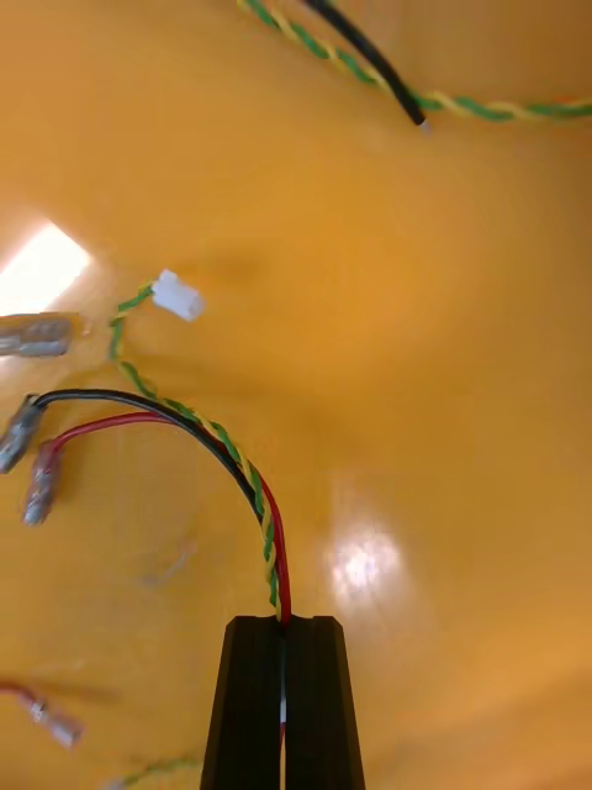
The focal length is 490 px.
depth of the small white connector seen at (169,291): 9 centimeters
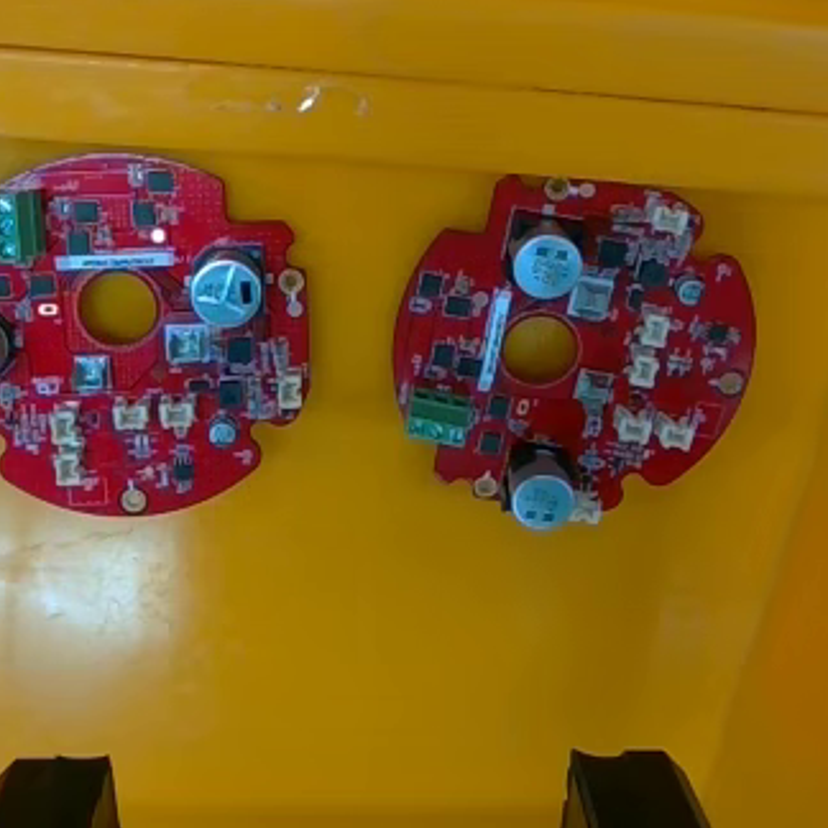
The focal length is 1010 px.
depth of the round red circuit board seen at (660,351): 25 centimeters
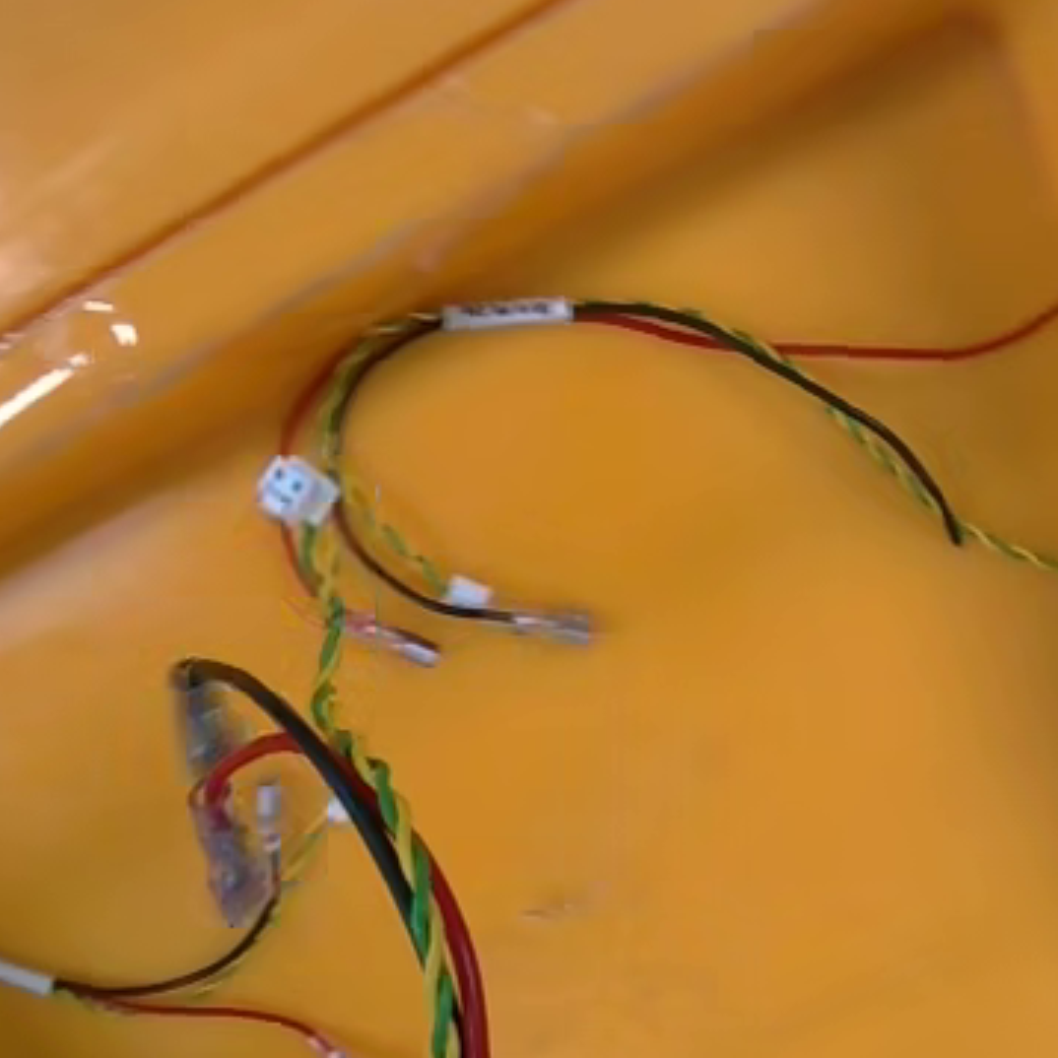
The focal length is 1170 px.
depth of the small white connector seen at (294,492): 23 centimeters
